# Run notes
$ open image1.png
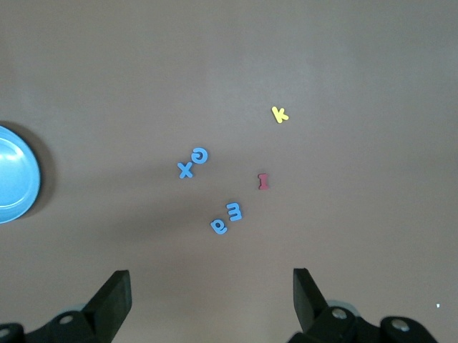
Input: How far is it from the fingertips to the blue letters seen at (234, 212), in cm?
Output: 41
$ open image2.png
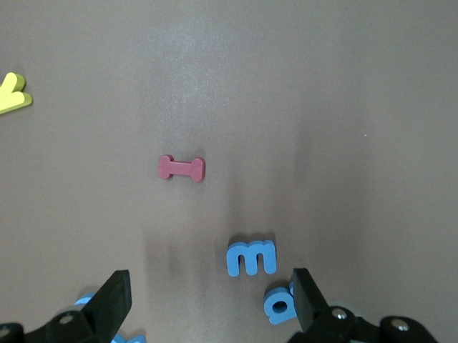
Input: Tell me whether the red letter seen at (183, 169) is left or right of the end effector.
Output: left
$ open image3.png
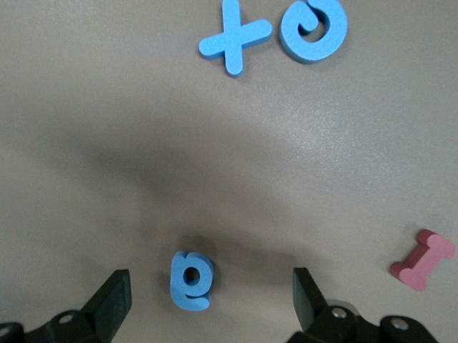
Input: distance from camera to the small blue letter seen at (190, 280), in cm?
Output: 16
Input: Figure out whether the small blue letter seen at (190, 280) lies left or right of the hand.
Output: left
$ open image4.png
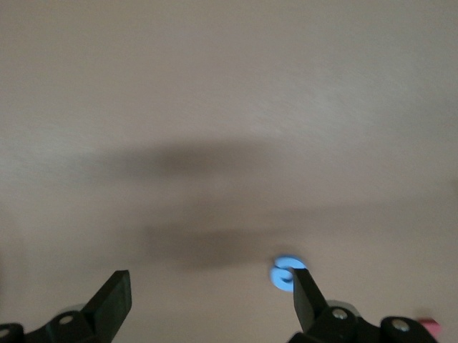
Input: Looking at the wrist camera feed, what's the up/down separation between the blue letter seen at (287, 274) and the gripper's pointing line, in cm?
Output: 4 down
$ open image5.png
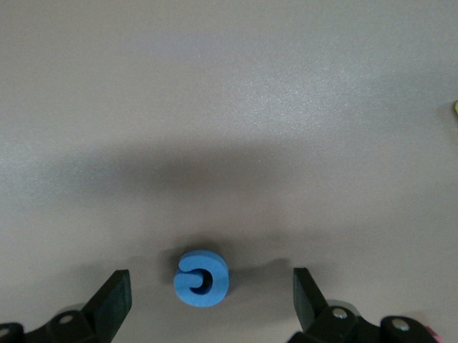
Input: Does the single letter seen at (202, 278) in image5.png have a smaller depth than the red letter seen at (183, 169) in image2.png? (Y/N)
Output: Y
